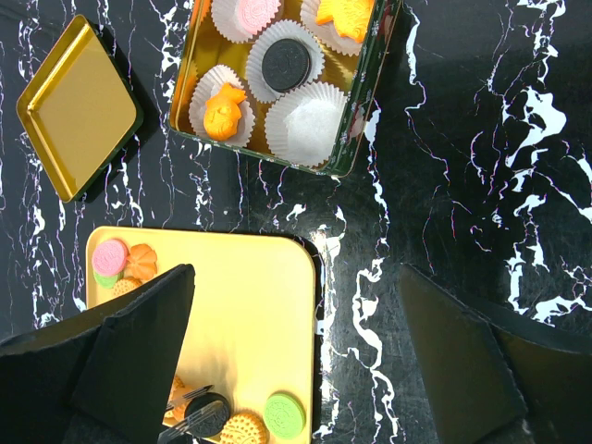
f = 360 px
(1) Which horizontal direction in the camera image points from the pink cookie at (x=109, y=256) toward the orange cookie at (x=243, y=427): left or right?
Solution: Right
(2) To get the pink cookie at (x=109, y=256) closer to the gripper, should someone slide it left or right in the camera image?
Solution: Right
